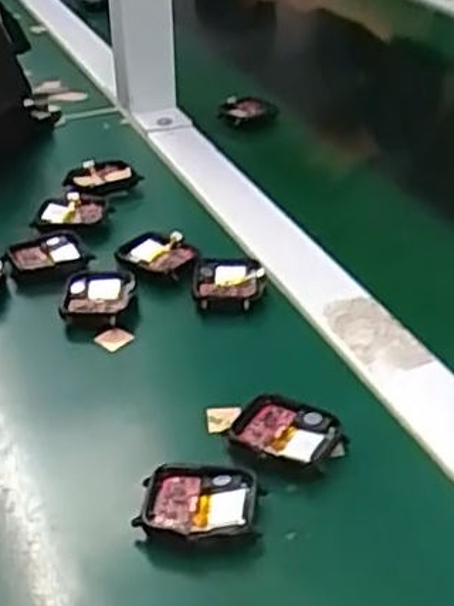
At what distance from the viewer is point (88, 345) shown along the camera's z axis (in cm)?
42.8

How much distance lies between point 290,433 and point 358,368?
2.61 inches

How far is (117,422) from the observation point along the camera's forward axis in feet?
1.48

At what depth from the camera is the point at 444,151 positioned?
1.45m

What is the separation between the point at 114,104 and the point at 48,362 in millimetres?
329

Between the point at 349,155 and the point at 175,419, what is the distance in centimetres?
124.1

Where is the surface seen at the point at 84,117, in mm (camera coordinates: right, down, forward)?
(-114, -148, 688)

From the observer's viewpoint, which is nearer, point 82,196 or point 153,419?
point 153,419

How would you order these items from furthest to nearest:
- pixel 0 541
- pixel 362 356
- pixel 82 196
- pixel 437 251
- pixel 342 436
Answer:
pixel 437 251 → pixel 82 196 → pixel 362 356 → pixel 342 436 → pixel 0 541

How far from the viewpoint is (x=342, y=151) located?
1620 mm

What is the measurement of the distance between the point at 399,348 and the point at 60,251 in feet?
0.66

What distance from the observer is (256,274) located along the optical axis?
0.45m

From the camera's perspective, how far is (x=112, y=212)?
53.5 cm

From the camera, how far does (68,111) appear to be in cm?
69.7

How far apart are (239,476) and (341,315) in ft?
0.46

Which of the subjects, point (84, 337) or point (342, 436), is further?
point (84, 337)

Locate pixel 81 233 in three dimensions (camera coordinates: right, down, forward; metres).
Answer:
(-0.087, -0.041, 0.506)

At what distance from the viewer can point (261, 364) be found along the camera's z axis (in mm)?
431

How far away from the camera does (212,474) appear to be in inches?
12.87

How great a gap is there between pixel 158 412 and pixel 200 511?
0.14 meters

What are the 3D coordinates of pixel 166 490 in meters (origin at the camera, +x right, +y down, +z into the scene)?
(-0.024, 0.074, 0.325)

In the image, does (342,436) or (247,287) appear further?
(247,287)

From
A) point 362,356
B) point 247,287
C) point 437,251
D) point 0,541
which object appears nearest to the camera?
point 0,541
